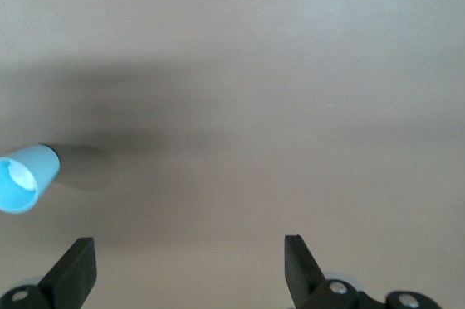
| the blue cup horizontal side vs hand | Left |
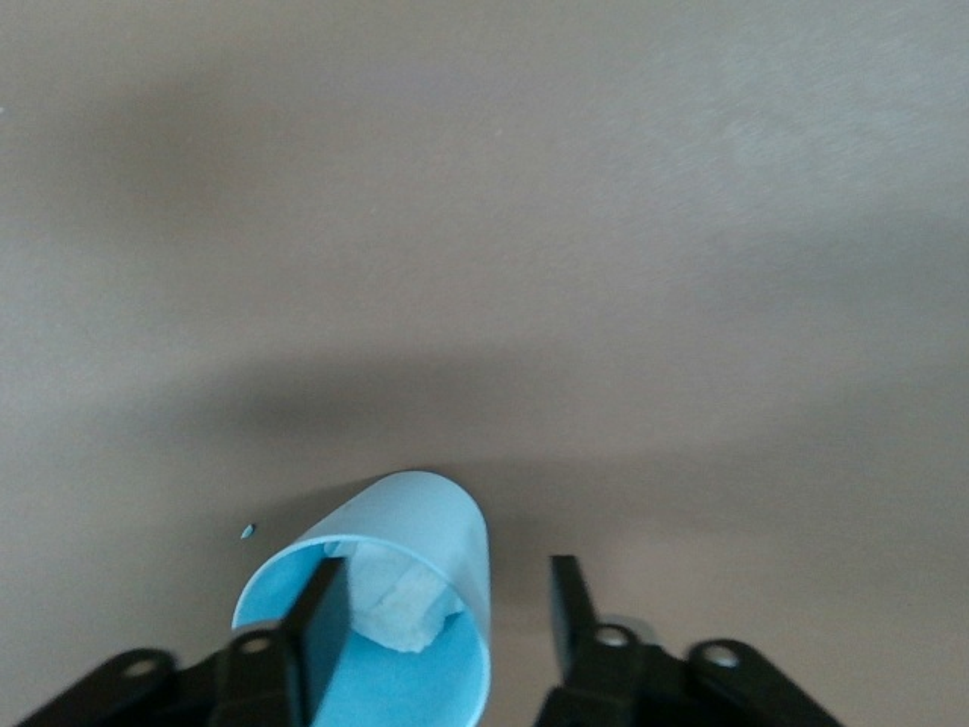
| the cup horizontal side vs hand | Left |
